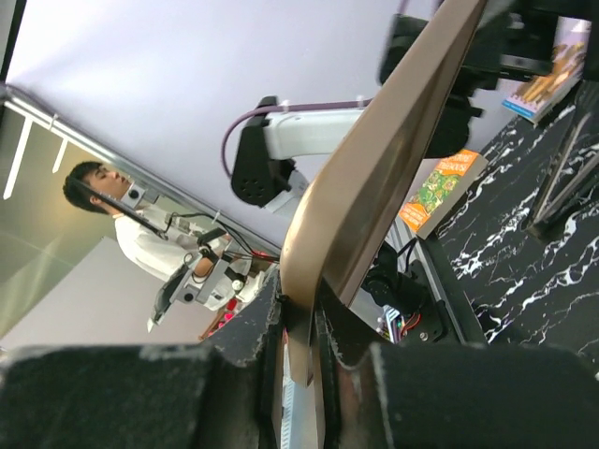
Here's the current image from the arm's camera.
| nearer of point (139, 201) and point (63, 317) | Point (139, 201) |
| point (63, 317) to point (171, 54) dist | 2.10 meters |
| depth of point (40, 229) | 3.16 meters |
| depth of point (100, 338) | 2.21 meters |
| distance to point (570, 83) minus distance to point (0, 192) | -2.47 meters |
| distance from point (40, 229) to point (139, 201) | 2.91 meters |
